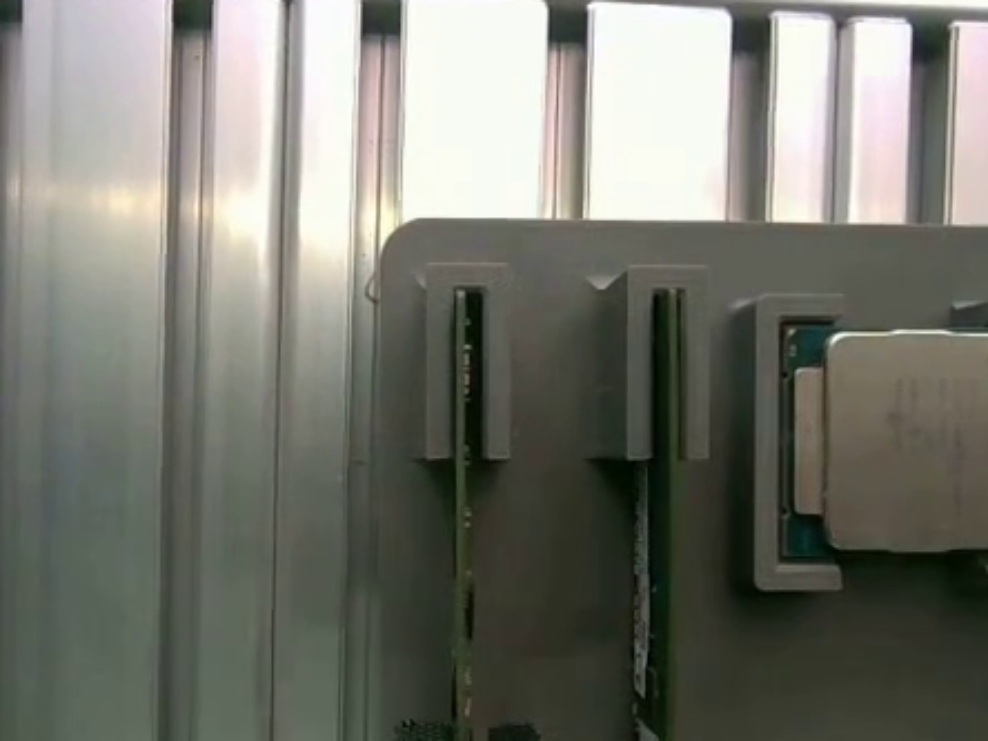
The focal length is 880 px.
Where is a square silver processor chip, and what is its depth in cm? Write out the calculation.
Location: (917, 410)
Edge pixels: (920, 332), (920, 550)
Size in pixels = 550 − 332 = 218 px
Actual size ≈ 4.2 cm
Distance from the camera = focal length × actual size / size in pixels = 880 × 4.2 / 218 = 17.0 cm
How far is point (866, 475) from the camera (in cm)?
16.9
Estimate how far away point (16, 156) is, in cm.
18.4
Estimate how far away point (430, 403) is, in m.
0.16
